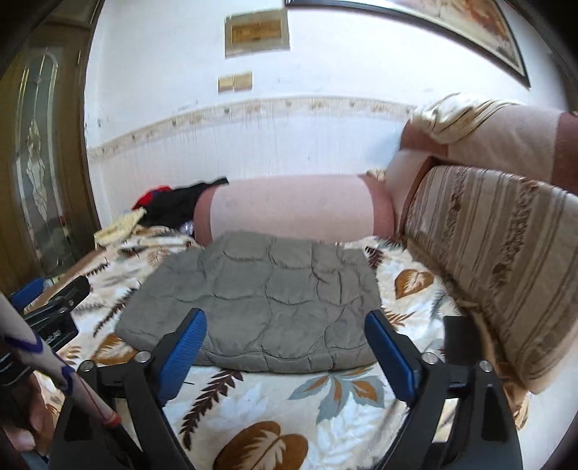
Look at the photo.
The estimated depth of the point at x=250, y=376 from the camera is 333 millimeters.
The depth of the point at x=211, y=203 is 848 millimeters.
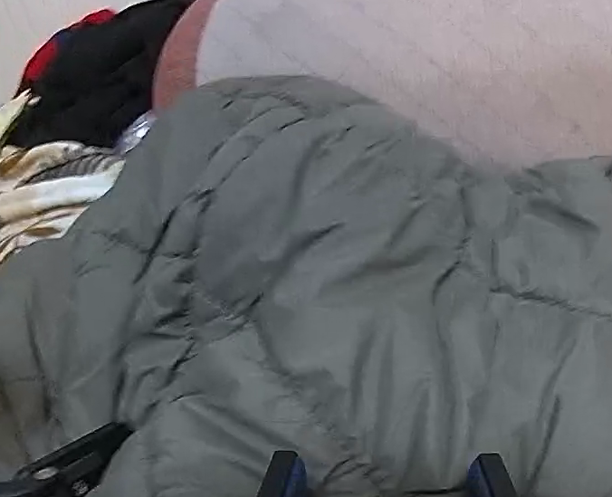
The estimated depth of the point at x=248, y=133 from the camera is 205 millimeters.
The depth of the point at x=439, y=491 is 115 millimeters.
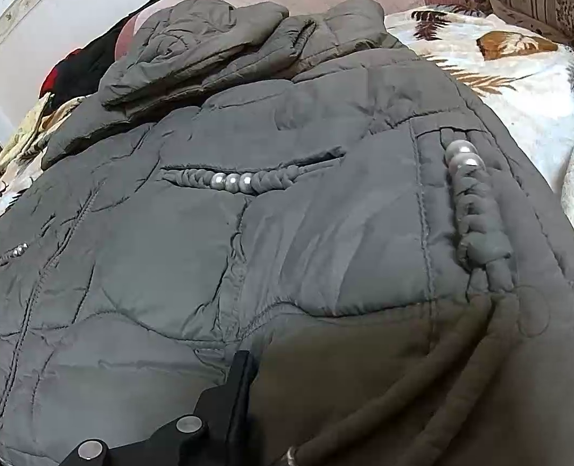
The estimated depth of the point at x=138, y=148 from the camera is 283 millimeters.
The depth of the point at x=105, y=245 is 173 millimeters.
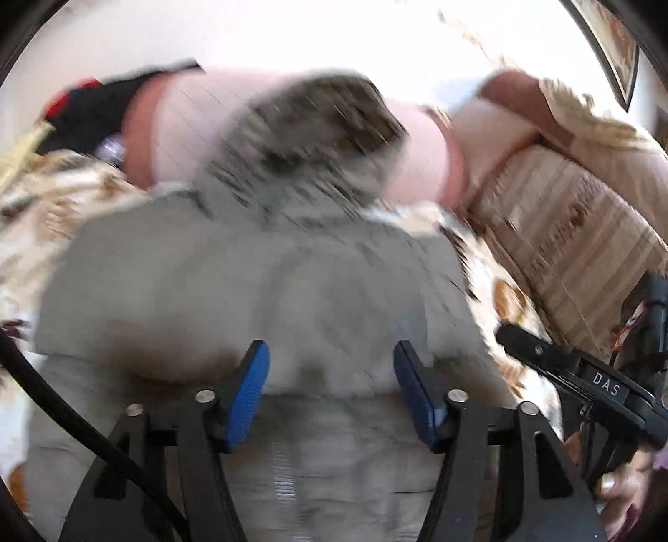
The estimated depth of the point at x=244, y=330 from the camera is 220 millimeters.
The depth of the point at x=491, y=257 is 501 millimeters.
